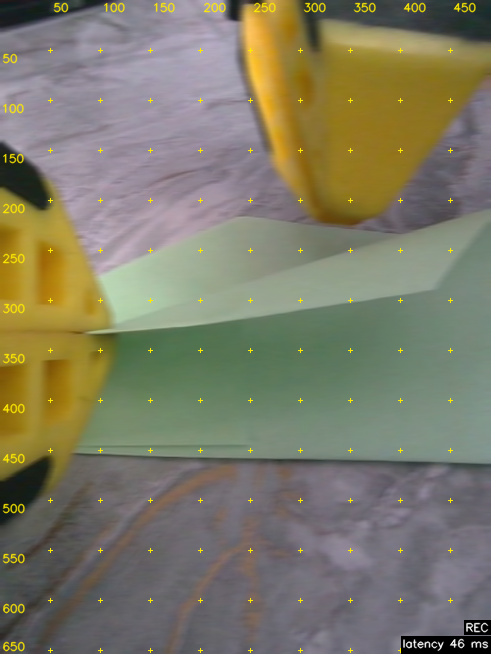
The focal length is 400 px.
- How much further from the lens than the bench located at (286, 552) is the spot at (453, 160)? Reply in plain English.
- The spot at (453, 160) is more remote from the camera than the bench located at (286, 552) by 143 millimetres.
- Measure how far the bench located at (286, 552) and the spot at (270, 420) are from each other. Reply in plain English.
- Measured point to point, the bench located at (286, 552) and the spot at (270, 420) are 27 millimetres apart.
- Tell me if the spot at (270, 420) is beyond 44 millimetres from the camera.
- Yes.
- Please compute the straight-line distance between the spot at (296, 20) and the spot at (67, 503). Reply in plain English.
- From the spot at (296, 20) to the spot at (67, 503) it is 105 millimetres.
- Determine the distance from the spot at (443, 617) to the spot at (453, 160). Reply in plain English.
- The vector from the spot at (443, 617) to the spot at (453, 160) has a length of 222 millimetres.
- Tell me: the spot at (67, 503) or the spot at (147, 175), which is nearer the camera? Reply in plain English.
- Between the spot at (67, 503) and the spot at (147, 175), the one more in the foreground is the spot at (67, 503).
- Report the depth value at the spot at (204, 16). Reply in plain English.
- The picture puts the spot at (204, 16) at a depth of 405 millimetres.
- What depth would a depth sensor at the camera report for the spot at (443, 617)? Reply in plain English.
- The depth of the spot at (443, 617) is 72 millimetres.
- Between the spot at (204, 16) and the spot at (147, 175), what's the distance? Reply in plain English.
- Measured in 3D, the distance from the spot at (204, 16) to the spot at (147, 175) is 350 millimetres.
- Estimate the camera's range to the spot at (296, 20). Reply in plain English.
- The range from the camera to the spot at (296, 20) is 78 millimetres.
